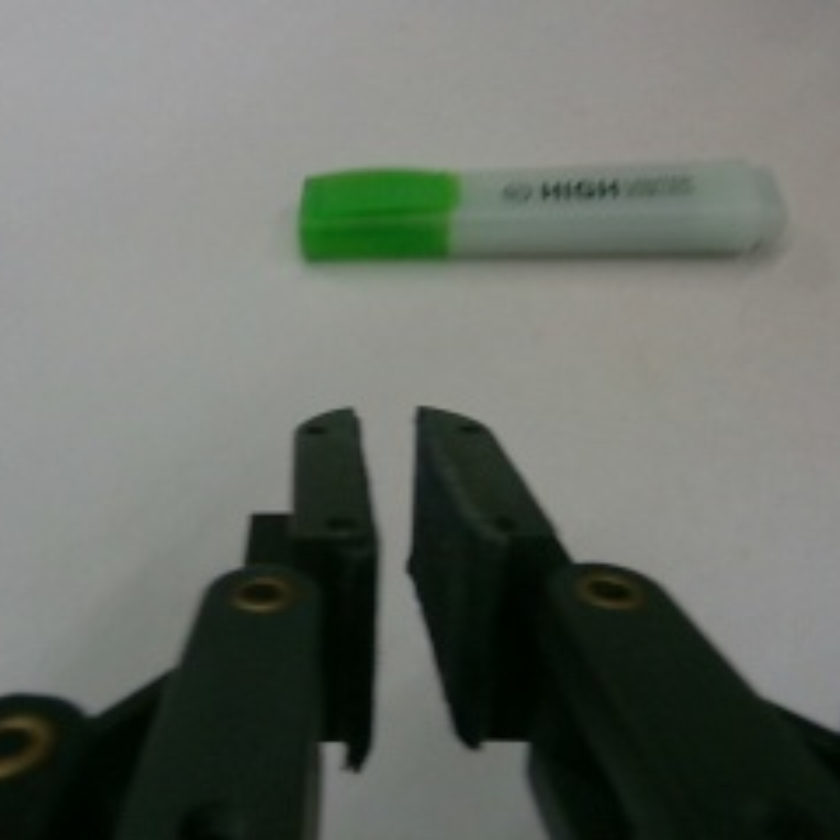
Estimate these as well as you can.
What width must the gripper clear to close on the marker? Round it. About 1 inch.
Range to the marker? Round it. I'd say 8 inches.
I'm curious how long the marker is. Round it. It's about 5 inches long.
